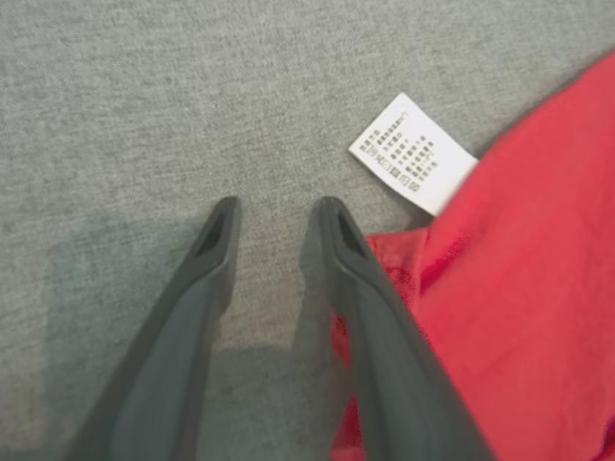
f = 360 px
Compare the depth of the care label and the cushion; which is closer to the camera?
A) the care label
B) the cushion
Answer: B
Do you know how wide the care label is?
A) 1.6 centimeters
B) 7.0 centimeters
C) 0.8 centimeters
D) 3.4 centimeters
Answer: D
